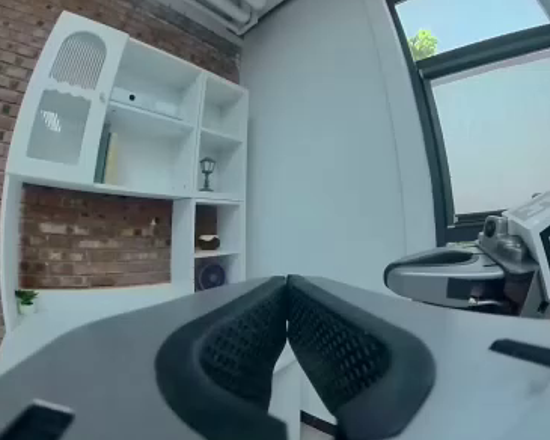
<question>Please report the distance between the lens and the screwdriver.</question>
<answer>The camera can't see the screwdriver from here.</answer>
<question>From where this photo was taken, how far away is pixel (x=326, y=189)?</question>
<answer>About 105.5 cm from the camera.</answer>
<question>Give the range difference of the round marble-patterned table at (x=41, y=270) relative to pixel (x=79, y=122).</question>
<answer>This photo doesn't show any round marble-patterned table.</answer>
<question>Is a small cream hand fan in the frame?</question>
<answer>Nope</answer>
